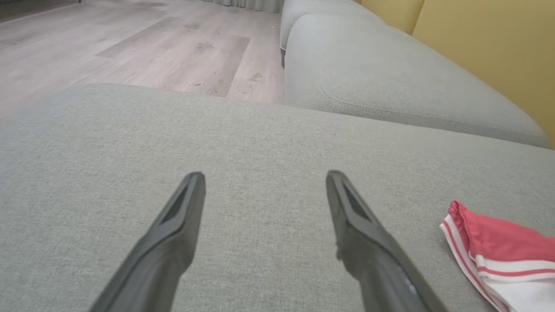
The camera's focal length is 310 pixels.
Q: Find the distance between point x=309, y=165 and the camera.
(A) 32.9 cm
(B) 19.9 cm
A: (A) 32.9 cm
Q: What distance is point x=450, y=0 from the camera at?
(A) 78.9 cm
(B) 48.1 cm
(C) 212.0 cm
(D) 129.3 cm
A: (D) 129.3 cm
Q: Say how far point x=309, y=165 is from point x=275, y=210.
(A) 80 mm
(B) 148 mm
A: (A) 80 mm
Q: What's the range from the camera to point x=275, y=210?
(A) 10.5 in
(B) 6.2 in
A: (A) 10.5 in
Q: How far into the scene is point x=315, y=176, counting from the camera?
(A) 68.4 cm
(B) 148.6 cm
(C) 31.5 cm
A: (C) 31.5 cm
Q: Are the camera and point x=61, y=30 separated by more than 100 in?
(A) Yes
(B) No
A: (B) No
